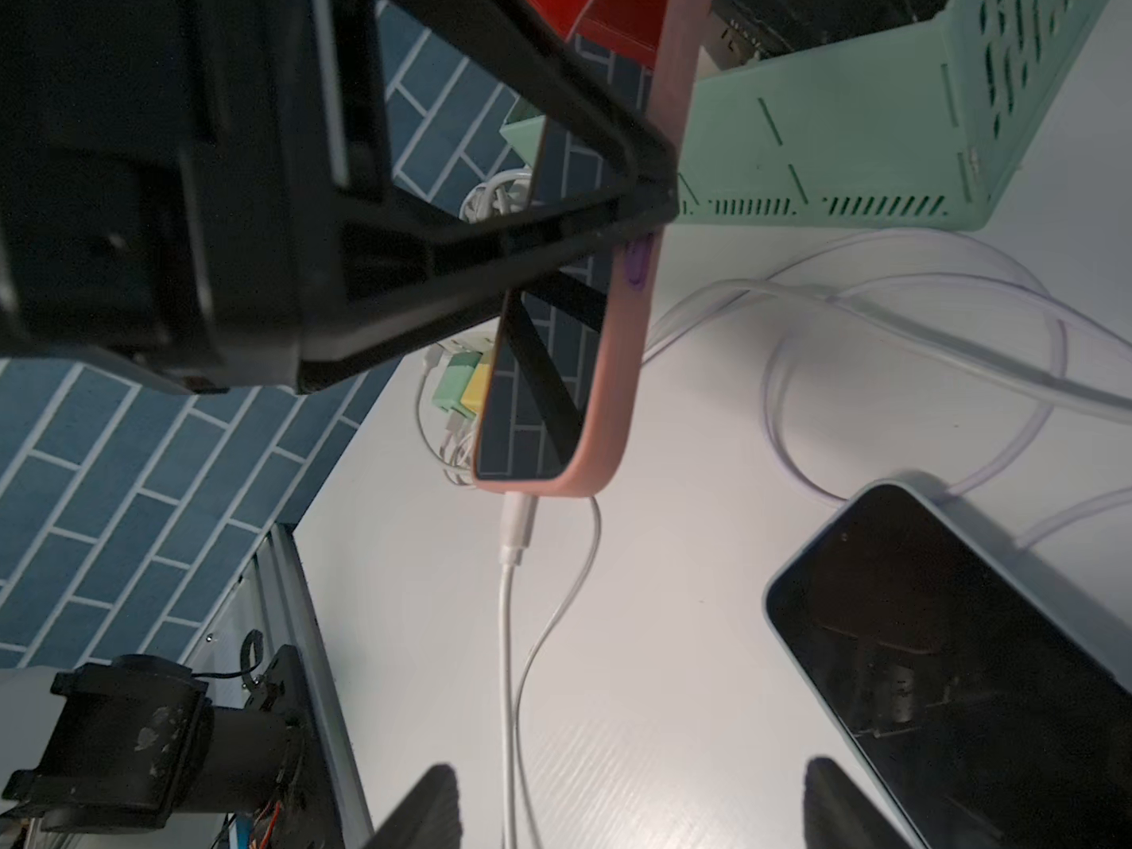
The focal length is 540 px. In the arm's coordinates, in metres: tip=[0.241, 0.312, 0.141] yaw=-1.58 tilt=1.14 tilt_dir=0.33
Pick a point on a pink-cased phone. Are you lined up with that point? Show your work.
Pink-cased phone: pixel (619, 369)
Going straight down, the gripper lands at: (841, 811)
Error right in the picture: about 0.008 m (measured in the arm's xy plane; from this camera angle, the point appears left of the landing spot)
Error up in the picture: about 0.077 m
Picture right, in the arm's axes = (cos(yaw), sin(yaw)) = (cos(-1.58), sin(-1.58)) = (-0.009, -1.000)
Picture up, in the arm's axes = (-sin(yaw), cos(yaw)) = (1.000, -0.009)
Move = error right * picture right + error up * picture up = 0.008 * (-0.009, -1.000) + 0.077 * (1.000, -0.009) = (0.077, -0.009) m
Target = tip + move = (0.241, 0.312) + (0.077, -0.009) = (0.318, 0.303) m
Length of the move = sqrt(0.077^2 + (-0.009)^2) = 0.078 m
Lined up (within 0.02 m)? 0.078 >= 0.02, so no
